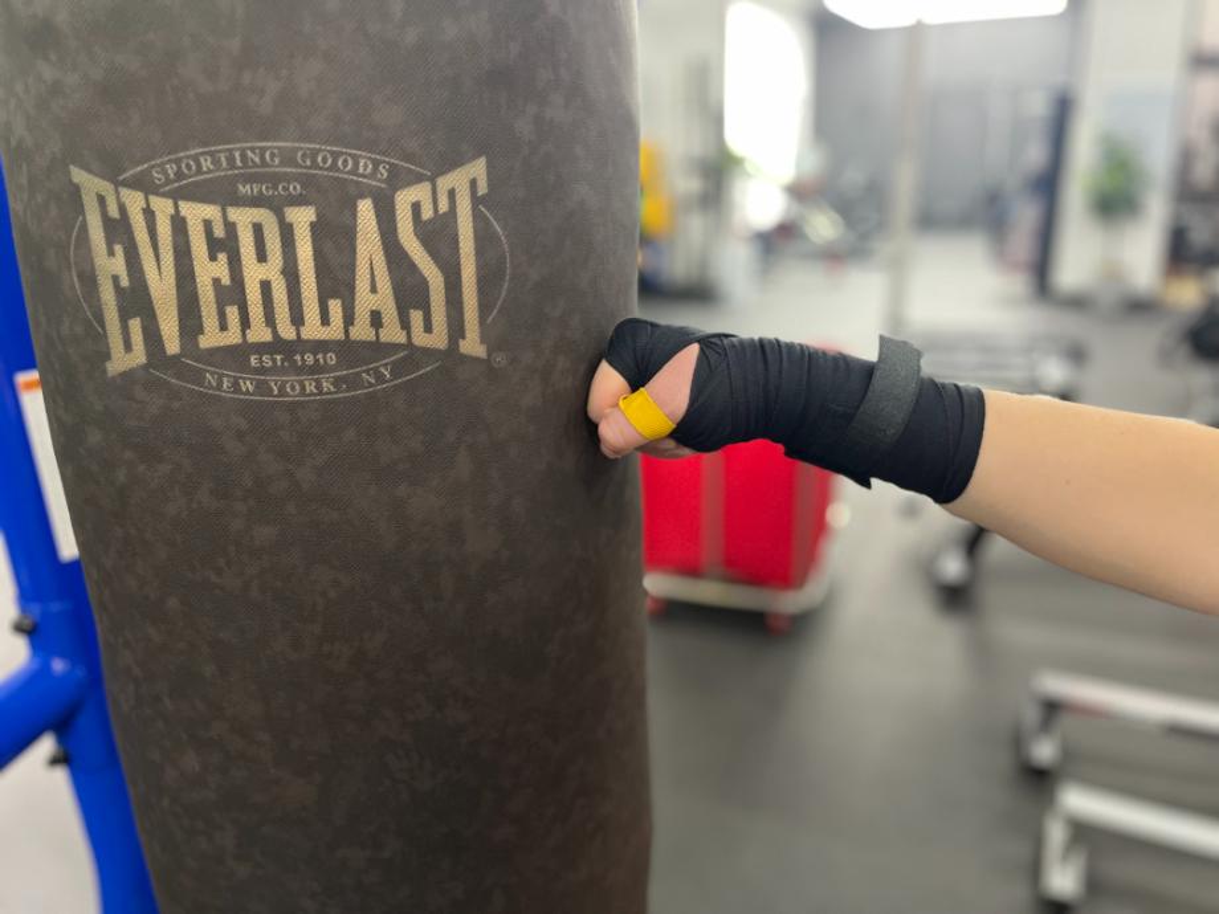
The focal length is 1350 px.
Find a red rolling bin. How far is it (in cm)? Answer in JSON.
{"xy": [737, 531], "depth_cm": 386.1}
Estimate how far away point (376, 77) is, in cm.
139.0
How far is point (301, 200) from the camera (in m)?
1.39
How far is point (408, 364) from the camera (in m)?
1.43
